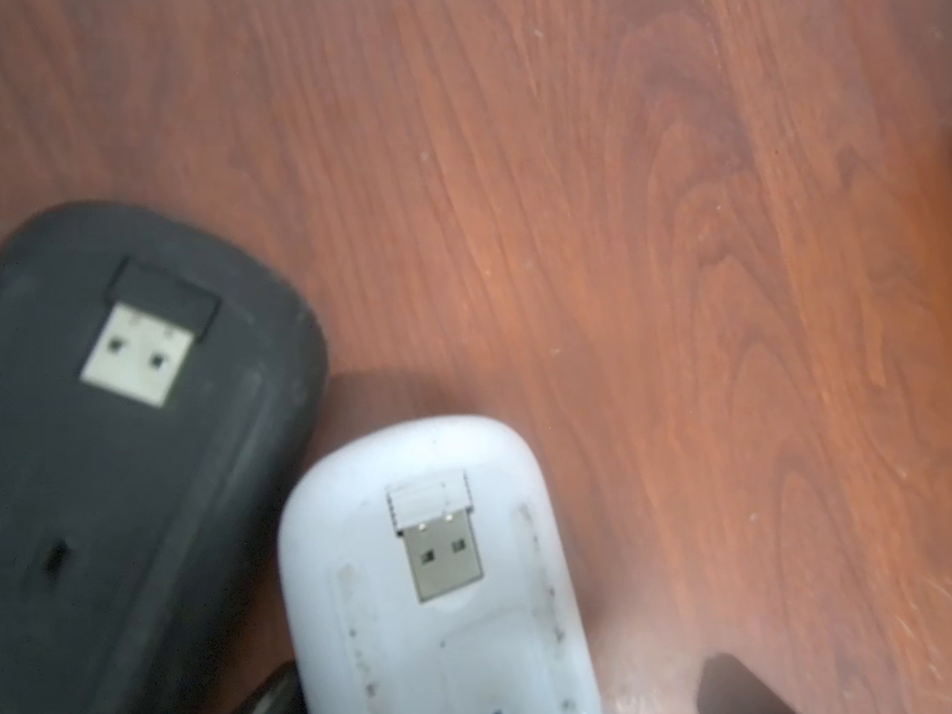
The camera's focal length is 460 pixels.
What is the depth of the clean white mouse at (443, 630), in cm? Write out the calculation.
Physical size ≈ 5.0 cm
Endpoints: (297, 664), (575, 601)
Size in the image = sqrt((575 - 297)^2 + (664 - 601)^2) = 285 px
Depth = focal length * physical size / size in the image = 460 * 5.0 / 285 = 8.1 cm
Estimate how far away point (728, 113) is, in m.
0.14
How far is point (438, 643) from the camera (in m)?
0.08
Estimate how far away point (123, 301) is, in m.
0.08
